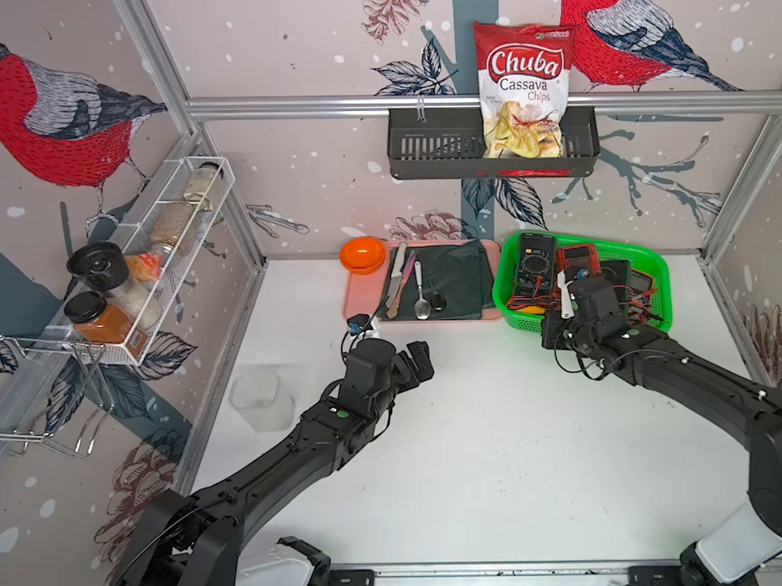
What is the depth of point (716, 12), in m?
0.847
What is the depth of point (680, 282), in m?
1.189
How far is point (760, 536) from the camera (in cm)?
53.5
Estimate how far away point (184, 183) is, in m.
0.881
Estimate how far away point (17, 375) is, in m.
0.594
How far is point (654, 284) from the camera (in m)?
1.071
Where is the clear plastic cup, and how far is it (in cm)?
(259, 394), 90.5 cm
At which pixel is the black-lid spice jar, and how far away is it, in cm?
(102, 266), 62.7 cm
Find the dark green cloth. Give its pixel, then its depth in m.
(459, 272), 1.183 m
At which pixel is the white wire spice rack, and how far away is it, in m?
(118, 309), 0.635 m
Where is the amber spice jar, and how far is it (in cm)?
(93, 320), 60.4 cm
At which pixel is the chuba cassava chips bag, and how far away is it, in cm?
(522, 72), 82.9 cm
